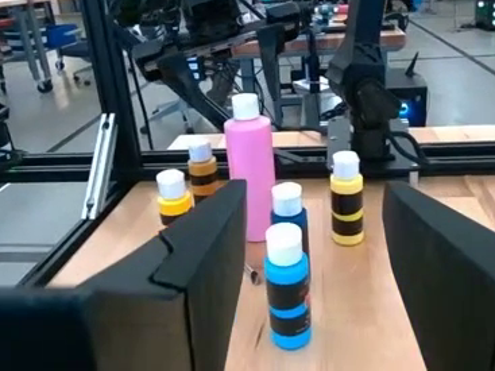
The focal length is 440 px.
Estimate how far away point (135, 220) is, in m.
0.56
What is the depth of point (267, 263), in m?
0.33
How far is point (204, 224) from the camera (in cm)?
7.8
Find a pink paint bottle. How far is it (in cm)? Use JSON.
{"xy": [248, 150], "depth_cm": 45.1}
